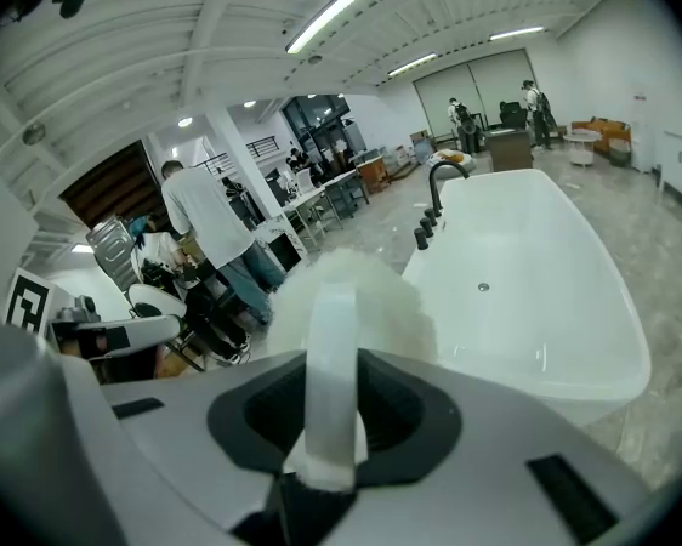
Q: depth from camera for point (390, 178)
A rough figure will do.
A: 433 centimeters
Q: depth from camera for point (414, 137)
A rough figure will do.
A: 461 centimeters
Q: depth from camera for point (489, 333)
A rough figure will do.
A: 73 centimeters
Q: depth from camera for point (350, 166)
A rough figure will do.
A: 605 centimeters
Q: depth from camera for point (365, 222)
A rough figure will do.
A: 283 centimeters
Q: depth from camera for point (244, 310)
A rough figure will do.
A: 218 centimeters
